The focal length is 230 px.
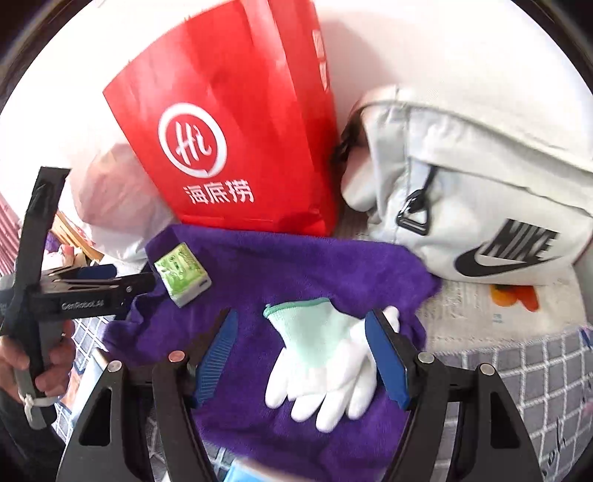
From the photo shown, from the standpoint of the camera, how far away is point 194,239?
28.8 cm

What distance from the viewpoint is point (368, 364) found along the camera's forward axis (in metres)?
0.148

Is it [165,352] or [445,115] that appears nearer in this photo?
[445,115]

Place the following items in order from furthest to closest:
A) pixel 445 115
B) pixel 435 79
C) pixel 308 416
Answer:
pixel 435 79
pixel 308 416
pixel 445 115

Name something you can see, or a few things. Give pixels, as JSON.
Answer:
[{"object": "checked bedding", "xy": [537, 371]}]

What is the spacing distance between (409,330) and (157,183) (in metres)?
0.330

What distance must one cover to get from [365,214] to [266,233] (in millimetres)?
130

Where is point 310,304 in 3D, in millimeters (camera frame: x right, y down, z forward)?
(8, 45, 196)

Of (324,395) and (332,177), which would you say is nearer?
(324,395)

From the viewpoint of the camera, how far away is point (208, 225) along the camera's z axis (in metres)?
0.287

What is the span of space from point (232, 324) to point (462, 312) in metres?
0.215

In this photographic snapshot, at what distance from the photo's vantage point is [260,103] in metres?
0.144

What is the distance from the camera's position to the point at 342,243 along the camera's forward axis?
0.224 meters

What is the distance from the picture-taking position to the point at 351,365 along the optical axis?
142 mm

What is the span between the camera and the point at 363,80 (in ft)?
0.654

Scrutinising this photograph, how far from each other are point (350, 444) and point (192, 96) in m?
0.299

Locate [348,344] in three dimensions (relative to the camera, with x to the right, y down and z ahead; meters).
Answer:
(0.033, 0.065, 0.149)

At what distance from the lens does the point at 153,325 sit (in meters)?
0.239
